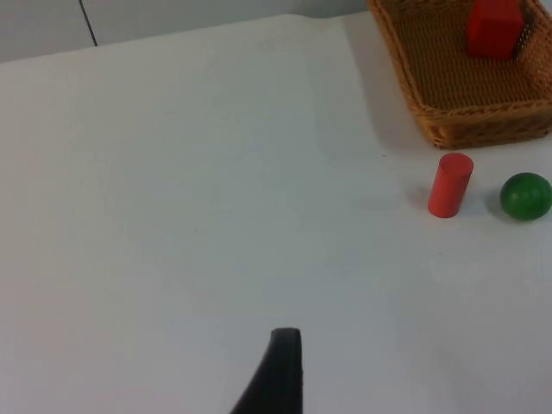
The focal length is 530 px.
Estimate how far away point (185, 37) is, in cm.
72.6
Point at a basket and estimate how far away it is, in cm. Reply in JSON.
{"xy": [447, 86], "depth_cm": 62.5}
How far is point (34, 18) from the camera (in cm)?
66.5
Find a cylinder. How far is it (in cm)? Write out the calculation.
Position in the image: (454, 168)
Endpoints: (438, 217), (459, 154)
Size in pixels = √((459 - 438)² + (217 - 154)²) = 66 px
Physical size ≈ 6.4 cm
Distance from the camera = focal length × physical size / size in pixels = 530 × 6.4 / 66 = 51.4 cm
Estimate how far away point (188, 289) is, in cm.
46.9
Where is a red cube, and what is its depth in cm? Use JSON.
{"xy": [495, 25], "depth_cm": 62.4}
